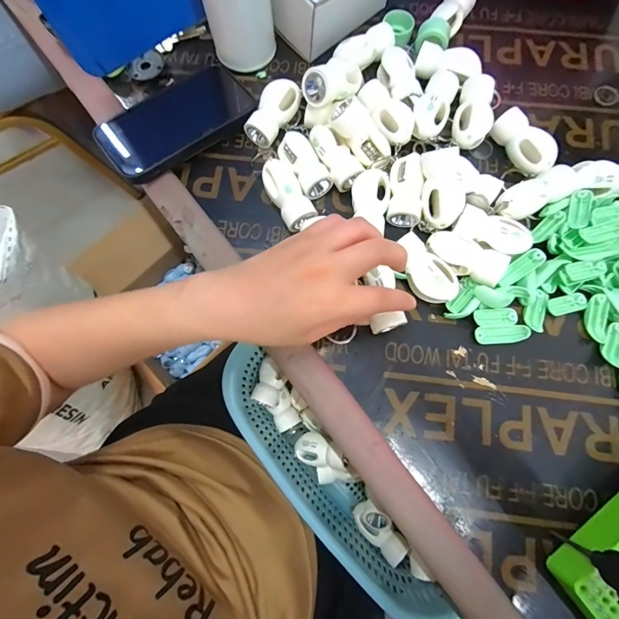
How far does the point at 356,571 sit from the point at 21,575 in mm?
269

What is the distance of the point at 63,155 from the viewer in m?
0.912

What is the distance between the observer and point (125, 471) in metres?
0.302

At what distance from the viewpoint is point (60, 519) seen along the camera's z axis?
209 mm

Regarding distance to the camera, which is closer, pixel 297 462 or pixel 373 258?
pixel 373 258

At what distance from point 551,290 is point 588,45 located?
0.966 ft

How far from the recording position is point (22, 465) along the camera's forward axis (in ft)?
0.694

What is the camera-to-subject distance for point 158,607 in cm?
21.3

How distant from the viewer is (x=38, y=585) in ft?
0.588

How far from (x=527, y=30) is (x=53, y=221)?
1.299 metres

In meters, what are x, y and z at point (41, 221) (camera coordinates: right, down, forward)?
(-0.854, -0.282, 1.063)

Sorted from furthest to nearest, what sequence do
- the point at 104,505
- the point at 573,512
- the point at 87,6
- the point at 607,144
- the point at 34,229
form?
1. the point at 34,229
2. the point at 607,144
3. the point at 87,6
4. the point at 573,512
5. the point at 104,505

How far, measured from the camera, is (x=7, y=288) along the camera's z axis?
0.418 metres

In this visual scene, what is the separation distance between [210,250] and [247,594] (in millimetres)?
302

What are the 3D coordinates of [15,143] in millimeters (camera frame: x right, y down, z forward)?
(-908, -512, 1030)

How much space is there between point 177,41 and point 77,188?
2.995 feet

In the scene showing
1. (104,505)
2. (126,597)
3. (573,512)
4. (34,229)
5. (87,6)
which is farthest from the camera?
(34,229)

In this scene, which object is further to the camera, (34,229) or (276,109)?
(34,229)

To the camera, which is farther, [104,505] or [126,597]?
[104,505]

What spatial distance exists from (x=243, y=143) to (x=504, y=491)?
0.392 meters

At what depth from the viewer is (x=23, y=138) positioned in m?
1.031

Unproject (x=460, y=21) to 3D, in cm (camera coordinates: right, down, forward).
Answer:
(15.8, -30.2, 35.1)

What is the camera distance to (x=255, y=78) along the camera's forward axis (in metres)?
0.359
